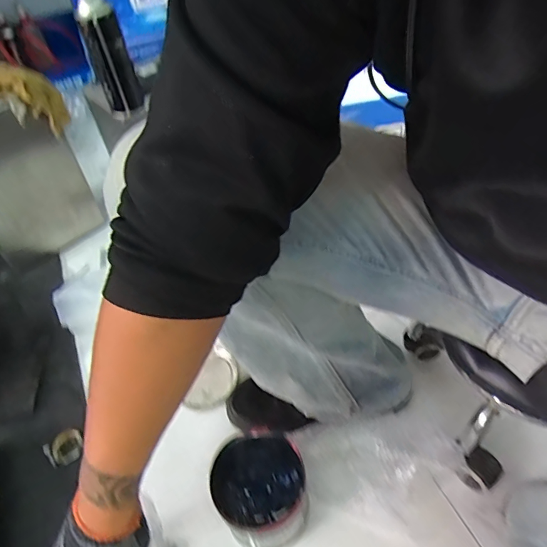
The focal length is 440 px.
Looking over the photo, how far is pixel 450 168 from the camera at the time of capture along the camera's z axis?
280 millimetres

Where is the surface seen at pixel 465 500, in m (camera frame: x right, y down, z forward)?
(0.259, 0.306, 0.598)

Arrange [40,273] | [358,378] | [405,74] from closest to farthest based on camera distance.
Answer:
[405,74]
[358,378]
[40,273]

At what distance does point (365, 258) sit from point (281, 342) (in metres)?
0.171

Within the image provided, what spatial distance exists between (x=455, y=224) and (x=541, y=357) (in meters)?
0.161

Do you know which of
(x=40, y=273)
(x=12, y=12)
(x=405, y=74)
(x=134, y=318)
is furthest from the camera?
(x=12, y=12)

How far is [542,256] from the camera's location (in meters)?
0.241

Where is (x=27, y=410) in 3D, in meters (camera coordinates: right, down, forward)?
(-0.405, 0.225, 0.719)

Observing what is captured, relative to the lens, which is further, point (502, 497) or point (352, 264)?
point (502, 497)

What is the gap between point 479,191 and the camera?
274mm

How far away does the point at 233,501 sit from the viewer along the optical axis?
0.556 m

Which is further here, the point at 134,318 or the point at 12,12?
the point at 12,12

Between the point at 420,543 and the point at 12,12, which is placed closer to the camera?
the point at 420,543

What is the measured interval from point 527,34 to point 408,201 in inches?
8.73

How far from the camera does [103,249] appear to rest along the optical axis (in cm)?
97.1

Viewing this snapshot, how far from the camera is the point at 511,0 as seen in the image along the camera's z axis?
0.177m

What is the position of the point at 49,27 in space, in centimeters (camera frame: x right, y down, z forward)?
(-76.6, -84.1, 146.8)

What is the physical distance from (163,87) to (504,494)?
0.644m

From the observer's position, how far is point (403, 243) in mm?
405

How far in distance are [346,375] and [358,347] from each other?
40 mm

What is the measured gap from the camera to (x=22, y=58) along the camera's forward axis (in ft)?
4.535

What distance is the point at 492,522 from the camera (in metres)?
0.577

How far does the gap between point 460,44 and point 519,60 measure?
0.025 meters
